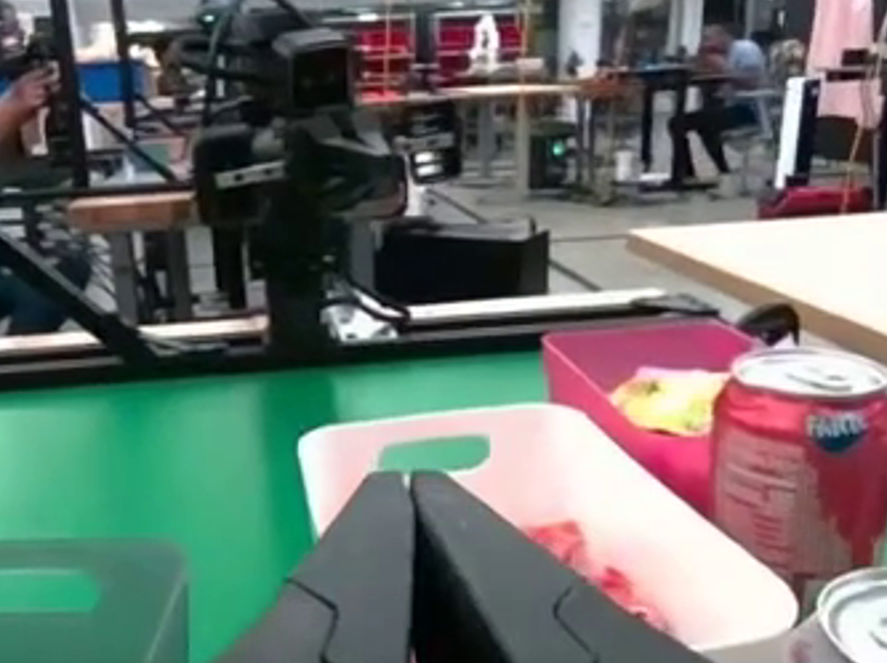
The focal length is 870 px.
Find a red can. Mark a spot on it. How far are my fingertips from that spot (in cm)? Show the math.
Where the fingertips would meet: at (399, 528), depth ≈ 10.9 cm
Red can: at (808, 414), depth ≈ 30.9 cm
Ahead = object depth - fingertip depth = 30.9 - 10.9 = 20.0 cm
Right of the fingertips ≈ 16.7 cm
Down from the fingertips ≈ -0.7 cm
Distance = √(ahead² + right² + down²) = √(20.0² + 16.7² + (-0.7)²) = 26.1 cm
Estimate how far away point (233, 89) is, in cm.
62.5
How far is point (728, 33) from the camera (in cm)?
458.8
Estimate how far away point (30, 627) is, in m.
0.333
